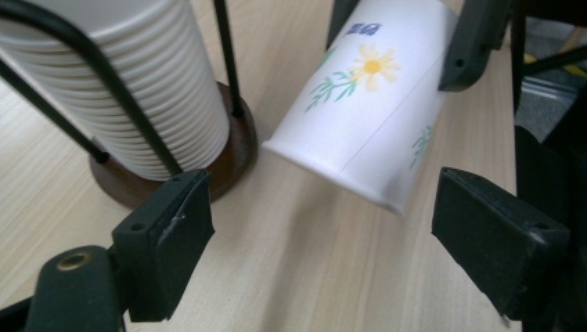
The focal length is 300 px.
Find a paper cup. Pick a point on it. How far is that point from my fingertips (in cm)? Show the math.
Where the fingertips would meet: pixel (319, 186), depth: about 11.4 cm
Paper cup: pixel (353, 133), depth: about 10.7 cm
Ahead = object depth - fingertip depth = 10.7 - 11.4 = -0.7 cm
Right of the fingertips: about 1.2 cm
Down from the fingertips: about -1.9 cm
Total distance = sqrt(ahead^2 + right^2 + down^2) = sqrt((-0.7)^2 + 1.2^2 + (-1.9)^2) = 2.4 cm
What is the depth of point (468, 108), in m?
0.240
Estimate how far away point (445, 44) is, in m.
0.117
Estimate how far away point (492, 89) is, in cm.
25.2
